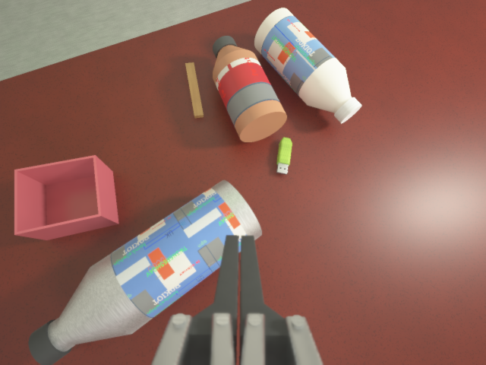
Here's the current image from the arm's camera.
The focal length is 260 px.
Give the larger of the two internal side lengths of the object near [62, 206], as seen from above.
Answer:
About 2.6 in
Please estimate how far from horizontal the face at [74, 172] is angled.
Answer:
About 90°
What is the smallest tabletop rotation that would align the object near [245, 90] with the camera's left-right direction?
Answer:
About 67°
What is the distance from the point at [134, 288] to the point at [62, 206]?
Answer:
About 5.6 in
